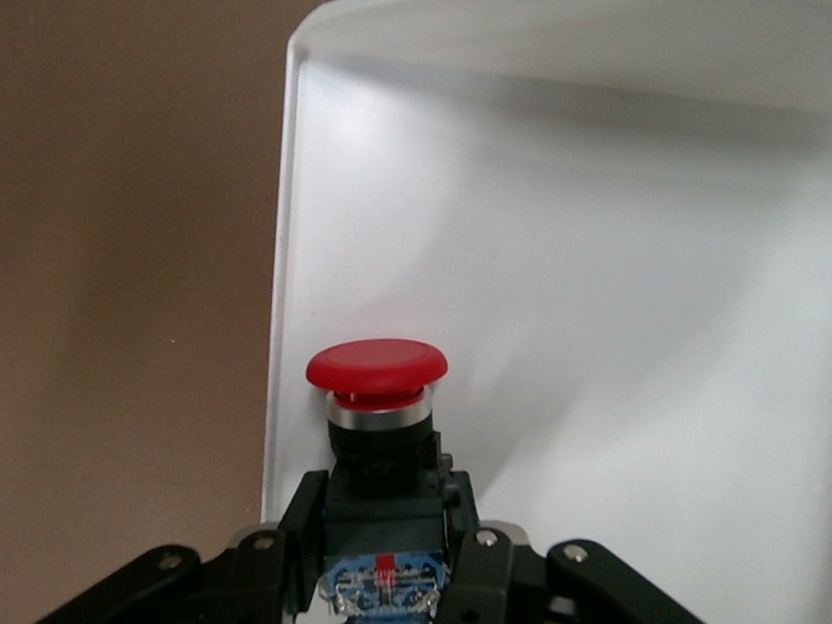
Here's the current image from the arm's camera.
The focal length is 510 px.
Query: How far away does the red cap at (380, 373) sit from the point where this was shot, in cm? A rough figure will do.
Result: Depth: 13 centimeters.
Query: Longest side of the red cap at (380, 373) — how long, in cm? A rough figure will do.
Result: Somewhere around 4 centimeters.
